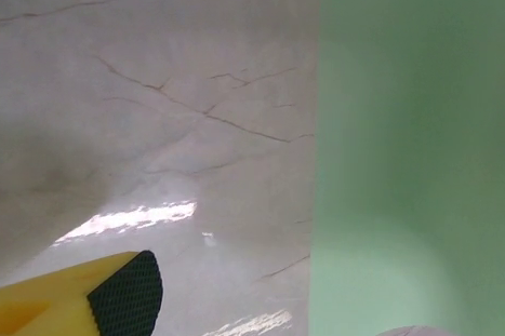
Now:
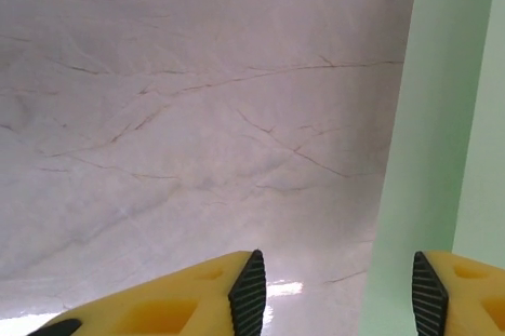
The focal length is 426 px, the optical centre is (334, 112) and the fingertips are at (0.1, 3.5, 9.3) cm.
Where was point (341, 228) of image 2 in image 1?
[280, 209]
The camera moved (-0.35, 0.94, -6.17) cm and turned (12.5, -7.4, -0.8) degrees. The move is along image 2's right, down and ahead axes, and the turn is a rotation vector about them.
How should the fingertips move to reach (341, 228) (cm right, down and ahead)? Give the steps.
Match in image 1: (280, 209)
Lens distortion: small
Corrected for the turn = (280, 209) rotated by (-12.5, 7.4, 0.8) degrees = (331, 312)
Parallax in y = 312 - 228 = 84 px
Pixels from centre = 312 - 112 = 200 px
Depth = (focal length * move down - pixels from centre * move ahead) / parallax = (426 * 0.94 - 200 * (-6.17)) / 84 = (400.44 - (-1234)) / 84 = 1634.44 / 84 = 19.5 cm
Right of the camera = (x - centre x) * depth / focal length = (341 - 334) * 19.5 / 426 = 0.3 cm
Down from the camera = (y - centre y) * depth / focal length = (228 - 112) * 19.5 / 426 = 5.3 cm
Offset = (right, down, depth) - fingertips = (0.3, 5.3, 19.5) - (0.1, 3.5, 9.3) = (0.2, 1.8, 10.2) cm
Between the fingers? no
